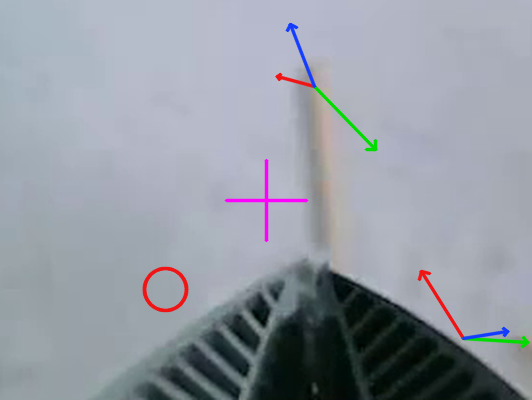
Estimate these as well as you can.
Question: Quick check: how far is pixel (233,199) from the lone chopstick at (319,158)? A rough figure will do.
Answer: 0.02 m

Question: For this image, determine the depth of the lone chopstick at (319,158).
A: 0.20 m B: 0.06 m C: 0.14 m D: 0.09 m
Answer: A

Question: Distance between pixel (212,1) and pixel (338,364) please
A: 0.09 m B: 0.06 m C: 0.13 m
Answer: C

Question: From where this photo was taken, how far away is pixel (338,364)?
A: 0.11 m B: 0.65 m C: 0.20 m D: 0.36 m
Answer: A

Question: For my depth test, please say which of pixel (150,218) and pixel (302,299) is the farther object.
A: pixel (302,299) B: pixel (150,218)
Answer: B

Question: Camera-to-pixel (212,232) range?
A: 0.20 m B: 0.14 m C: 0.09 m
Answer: A

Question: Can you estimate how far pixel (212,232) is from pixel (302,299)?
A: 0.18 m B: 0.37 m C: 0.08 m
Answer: C

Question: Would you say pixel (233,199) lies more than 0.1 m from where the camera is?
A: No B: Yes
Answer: B

